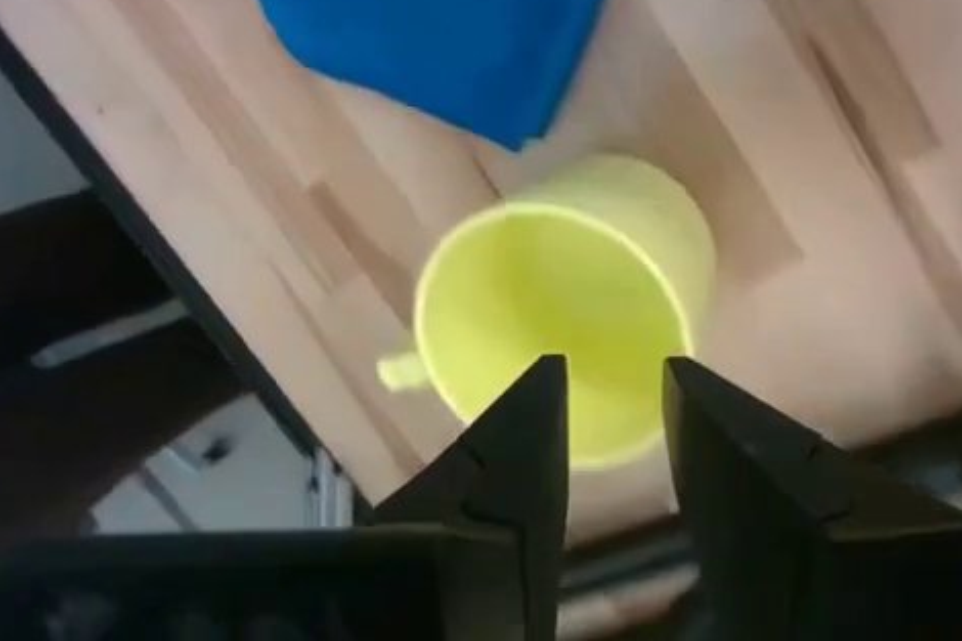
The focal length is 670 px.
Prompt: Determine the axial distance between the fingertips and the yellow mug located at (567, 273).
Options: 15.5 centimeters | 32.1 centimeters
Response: 15.5 centimeters

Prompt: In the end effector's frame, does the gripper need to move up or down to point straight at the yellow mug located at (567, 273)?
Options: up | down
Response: down

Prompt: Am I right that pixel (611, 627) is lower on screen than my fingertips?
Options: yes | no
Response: yes

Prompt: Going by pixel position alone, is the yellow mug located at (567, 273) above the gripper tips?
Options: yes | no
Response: yes

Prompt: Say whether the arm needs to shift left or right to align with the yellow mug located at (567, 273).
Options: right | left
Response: left

